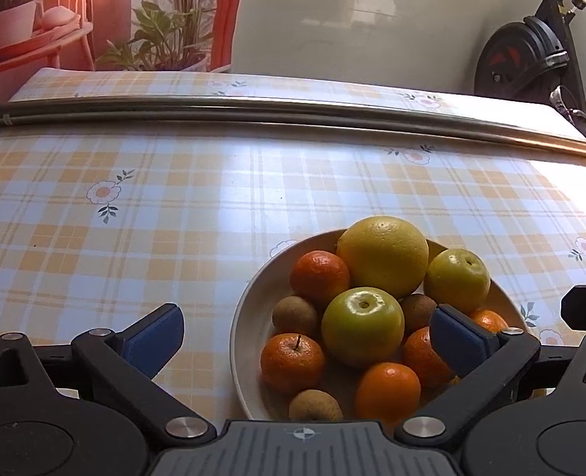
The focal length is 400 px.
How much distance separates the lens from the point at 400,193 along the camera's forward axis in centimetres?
37.6

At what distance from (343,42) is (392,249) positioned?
1.398 metres

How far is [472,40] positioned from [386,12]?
401mm

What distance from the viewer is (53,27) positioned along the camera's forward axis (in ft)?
2.269

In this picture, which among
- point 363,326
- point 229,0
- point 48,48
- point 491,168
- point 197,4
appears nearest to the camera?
point 363,326

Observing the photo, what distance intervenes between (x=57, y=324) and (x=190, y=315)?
93 mm

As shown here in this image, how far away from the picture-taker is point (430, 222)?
350 mm

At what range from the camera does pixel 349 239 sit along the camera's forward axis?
0.857 feet

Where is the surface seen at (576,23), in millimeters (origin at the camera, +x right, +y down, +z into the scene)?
(1071, -792, 1079)

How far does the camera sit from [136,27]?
34.74 inches

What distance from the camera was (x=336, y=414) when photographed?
196 mm

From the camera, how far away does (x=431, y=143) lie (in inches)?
17.74

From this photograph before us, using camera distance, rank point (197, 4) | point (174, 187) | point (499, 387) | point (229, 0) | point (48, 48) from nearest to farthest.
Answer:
point (499, 387) < point (174, 187) < point (48, 48) < point (197, 4) < point (229, 0)

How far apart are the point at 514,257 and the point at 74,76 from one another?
0.599 m

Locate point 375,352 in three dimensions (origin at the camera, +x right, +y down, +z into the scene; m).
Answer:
(0.045, 0.064, 0.213)

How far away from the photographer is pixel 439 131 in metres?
0.450

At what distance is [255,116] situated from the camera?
16.44 inches

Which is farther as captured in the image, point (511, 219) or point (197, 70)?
point (197, 70)

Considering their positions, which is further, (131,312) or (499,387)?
(131,312)

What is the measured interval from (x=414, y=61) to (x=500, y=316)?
151.7 centimetres

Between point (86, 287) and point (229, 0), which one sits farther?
point (229, 0)

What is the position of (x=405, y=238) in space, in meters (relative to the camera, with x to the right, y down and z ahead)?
(0.072, 0.001, 0.253)

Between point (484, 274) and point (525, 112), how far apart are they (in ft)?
1.665
